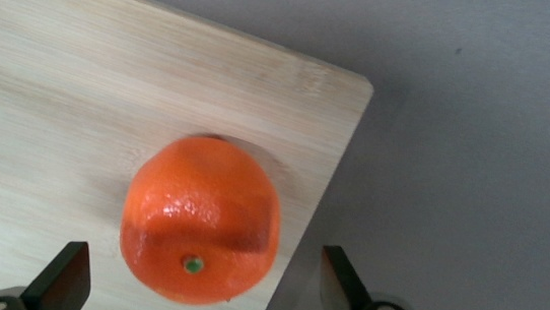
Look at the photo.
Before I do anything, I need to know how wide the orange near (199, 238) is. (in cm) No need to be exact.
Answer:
7cm
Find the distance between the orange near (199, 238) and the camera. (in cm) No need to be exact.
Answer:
16cm
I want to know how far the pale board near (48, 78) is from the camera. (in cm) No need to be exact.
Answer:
20cm
